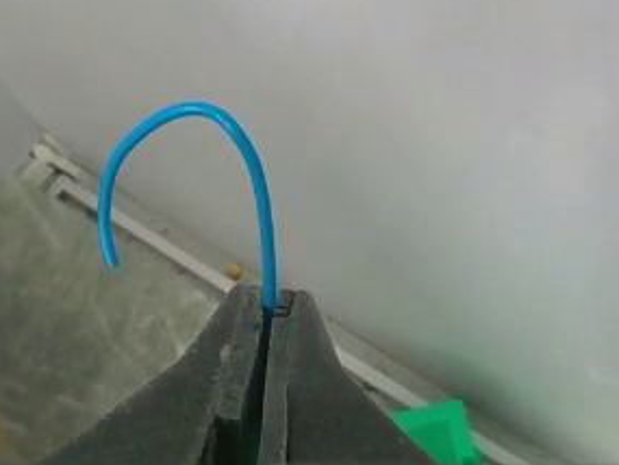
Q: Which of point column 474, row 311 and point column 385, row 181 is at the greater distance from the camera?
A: point column 474, row 311
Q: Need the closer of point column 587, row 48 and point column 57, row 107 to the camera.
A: point column 587, row 48
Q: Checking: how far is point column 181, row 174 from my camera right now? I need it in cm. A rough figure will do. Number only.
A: 60
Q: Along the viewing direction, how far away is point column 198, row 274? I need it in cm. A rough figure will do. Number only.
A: 67
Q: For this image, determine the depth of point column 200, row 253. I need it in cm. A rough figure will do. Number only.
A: 69
